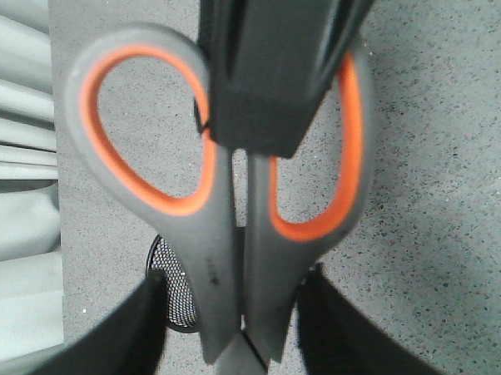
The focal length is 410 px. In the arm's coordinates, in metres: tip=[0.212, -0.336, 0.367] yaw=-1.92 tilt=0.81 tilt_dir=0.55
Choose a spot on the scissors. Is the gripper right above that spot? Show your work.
Scissors: at (219, 250)
Where the gripper would land: (233, 299)
Offset right in the picture: about 0.011 m, ignoring height (the point only appears left of the landing spot because of the viewpoint)
Offset up in the picture: about 0.015 m
Picture right, in the arm's axes = (cos(yaw), sin(yaw)) = (cos(-1.92), sin(-1.92)) = (-0.342, -0.940)
Picture up, in the arm's axes = (-sin(yaw), cos(yaw)) = (0.940, -0.342)
Move = offset right * picture right + offset up * picture up = 0.011 * (-0.342, -0.940) + 0.015 * (0.940, -0.342) = (0.010, -0.015) m
Target = tip + move = (0.212, -0.336) + (0.010, -0.015) = (0.222, -0.351) m
Length of the move = sqrt(0.010^2 + (-0.015)^2) = 0.018 m
Lined up (within 0.02 m)? 0.018 < 0.02, so yes
